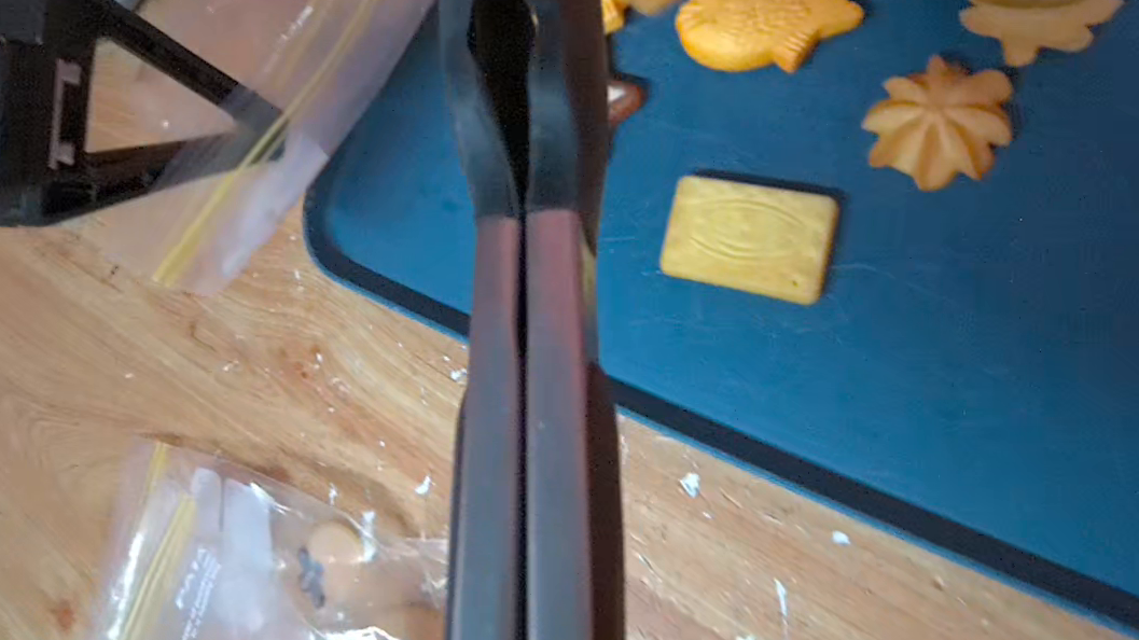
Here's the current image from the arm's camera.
To centre the yellow rectangular biscuit in the next shot, should the wrist yaw right or left?

right

From the viewpoint of someone looking back toward the camera, is the yellow rectangular biscuit on their left or right?

left

